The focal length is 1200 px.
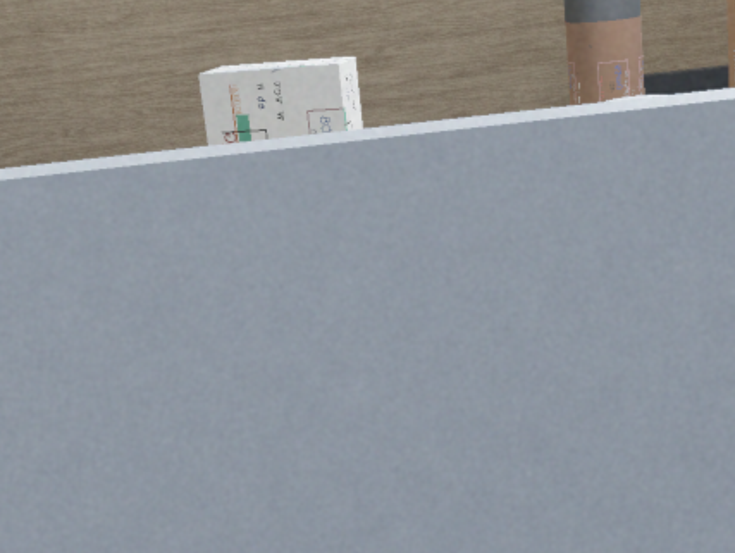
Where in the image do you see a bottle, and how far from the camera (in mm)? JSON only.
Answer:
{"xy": [601, 2], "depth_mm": 1164}

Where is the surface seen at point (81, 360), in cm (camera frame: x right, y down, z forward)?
(-7.9, 2.3, 33.4)

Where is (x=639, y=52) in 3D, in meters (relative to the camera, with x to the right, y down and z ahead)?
(0.273, -0.224, 1.191)

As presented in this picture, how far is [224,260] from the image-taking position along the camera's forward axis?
0.330 meters

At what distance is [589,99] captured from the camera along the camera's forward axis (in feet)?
3.924

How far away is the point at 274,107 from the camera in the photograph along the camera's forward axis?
0.774m

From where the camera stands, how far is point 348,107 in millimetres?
774

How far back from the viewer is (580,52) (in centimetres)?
118.8

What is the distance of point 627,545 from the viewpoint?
36.2 centimetres

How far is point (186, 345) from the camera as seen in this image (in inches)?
13.21

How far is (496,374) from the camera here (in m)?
0.345
